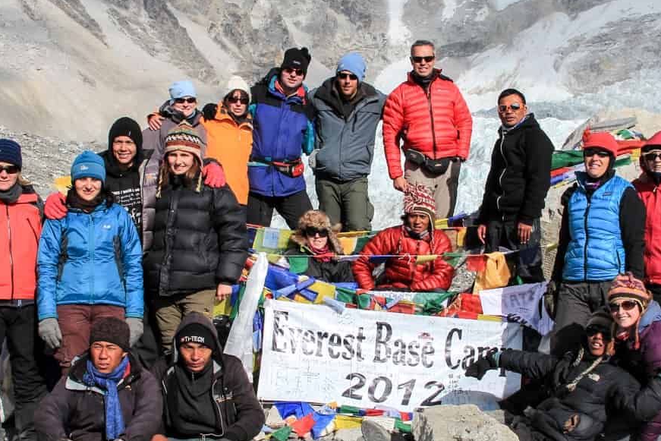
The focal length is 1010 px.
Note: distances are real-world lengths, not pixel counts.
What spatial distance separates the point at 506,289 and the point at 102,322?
2.82 metres

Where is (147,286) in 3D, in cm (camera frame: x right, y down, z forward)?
(-107, 39, 592)

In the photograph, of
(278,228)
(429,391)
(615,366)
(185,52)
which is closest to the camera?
(615,366)

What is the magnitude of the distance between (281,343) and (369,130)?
5.99 ft

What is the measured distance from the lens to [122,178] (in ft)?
20.0

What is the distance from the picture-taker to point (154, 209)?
5.86m

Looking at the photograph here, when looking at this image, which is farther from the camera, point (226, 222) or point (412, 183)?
point (412, 183)

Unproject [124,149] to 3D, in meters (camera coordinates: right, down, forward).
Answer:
(-1.24, -0.42, 6.08)

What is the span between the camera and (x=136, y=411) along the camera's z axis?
16.2 ft

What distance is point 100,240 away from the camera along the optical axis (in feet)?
18.1

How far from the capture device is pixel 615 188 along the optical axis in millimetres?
5631

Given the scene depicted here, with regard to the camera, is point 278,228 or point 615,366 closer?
point 615,366

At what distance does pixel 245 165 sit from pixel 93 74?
1903 inches

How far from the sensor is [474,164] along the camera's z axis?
15.8 meters

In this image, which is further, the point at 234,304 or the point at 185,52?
the point at 185,52

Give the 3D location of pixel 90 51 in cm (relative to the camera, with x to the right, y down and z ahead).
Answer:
(-1351, -952, 5698)

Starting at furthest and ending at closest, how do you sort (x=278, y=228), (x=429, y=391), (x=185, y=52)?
(x=185, y=52) → (x=278, y=228) → (x=429, y=391)

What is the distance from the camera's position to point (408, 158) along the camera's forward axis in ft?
24.0

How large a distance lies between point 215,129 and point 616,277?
289cm

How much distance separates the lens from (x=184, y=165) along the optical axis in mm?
5686

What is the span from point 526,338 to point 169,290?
2281mm

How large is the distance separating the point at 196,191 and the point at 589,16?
208 feet

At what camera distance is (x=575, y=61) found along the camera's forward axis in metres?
61.5
